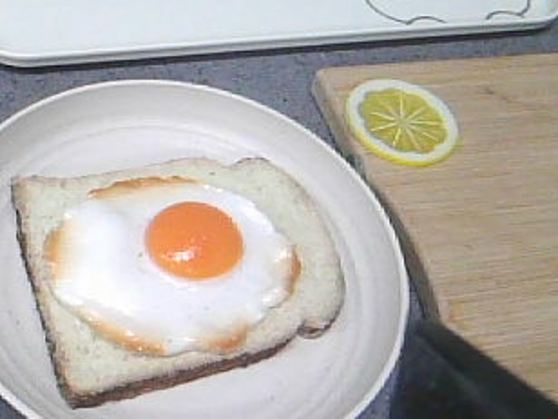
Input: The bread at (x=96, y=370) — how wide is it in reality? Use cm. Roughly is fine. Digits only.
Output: 13
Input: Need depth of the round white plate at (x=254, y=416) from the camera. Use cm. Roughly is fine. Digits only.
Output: 35
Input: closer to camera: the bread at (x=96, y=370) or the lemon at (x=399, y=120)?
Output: bread
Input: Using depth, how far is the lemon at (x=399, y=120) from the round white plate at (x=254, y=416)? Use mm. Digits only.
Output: 189
